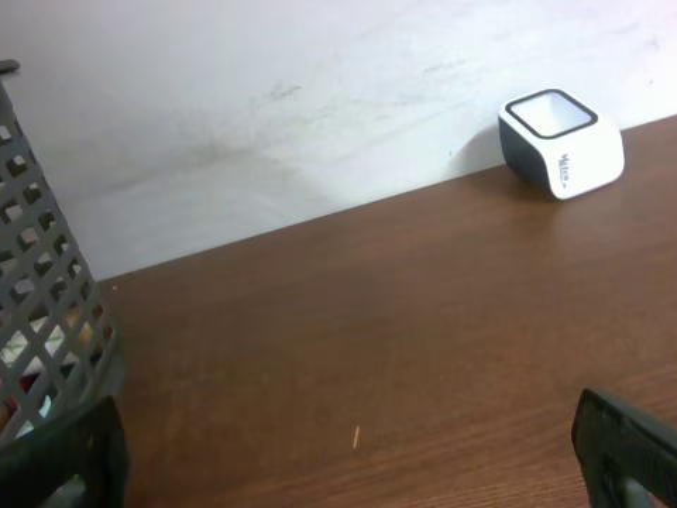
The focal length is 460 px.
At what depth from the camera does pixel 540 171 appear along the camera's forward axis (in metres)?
0.494

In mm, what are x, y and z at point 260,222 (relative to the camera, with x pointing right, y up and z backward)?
(-111, 45, -655)

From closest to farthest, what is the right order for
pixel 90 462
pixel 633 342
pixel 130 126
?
pixel 90 462 < pixel 633 342 < pixel 130 126

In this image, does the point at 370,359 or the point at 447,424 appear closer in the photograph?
the point at 447,424

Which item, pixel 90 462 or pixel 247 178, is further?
pixel 247 178

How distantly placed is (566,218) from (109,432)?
18.60 inches

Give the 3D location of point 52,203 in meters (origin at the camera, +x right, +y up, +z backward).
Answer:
(-0.254, 0.045, -0.412)

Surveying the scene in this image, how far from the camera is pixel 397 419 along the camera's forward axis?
12.41 inches

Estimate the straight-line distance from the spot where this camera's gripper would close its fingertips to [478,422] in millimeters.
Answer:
230

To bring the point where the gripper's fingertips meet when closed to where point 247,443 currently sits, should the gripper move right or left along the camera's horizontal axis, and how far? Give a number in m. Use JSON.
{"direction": "left", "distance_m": 0.068}

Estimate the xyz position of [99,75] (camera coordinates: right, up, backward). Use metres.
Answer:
(-0.288, 0.215, -0.557)

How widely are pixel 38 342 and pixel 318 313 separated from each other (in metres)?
0.230

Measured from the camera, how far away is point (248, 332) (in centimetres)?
46.2

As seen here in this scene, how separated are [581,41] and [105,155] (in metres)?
0.619

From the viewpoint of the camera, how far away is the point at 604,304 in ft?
1.142

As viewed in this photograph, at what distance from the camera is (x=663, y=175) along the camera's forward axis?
47.7 cm

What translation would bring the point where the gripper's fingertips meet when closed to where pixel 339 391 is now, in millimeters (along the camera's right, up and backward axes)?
(-1, -72, -259)

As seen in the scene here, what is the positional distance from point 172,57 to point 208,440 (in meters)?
0.437

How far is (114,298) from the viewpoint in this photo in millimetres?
623

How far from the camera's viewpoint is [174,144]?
59.9cm

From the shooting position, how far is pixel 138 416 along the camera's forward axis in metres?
0.400

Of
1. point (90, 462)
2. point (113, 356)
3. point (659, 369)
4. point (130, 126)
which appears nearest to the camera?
point (90, 462)

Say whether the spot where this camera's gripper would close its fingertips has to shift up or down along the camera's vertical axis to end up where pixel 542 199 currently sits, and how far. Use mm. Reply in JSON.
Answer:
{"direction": "up", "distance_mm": 95}

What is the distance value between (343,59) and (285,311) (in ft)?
1.017

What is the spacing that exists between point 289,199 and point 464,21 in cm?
31.2

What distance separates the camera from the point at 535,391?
300 millimetres

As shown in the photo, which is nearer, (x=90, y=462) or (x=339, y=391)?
(x=90, y=462)
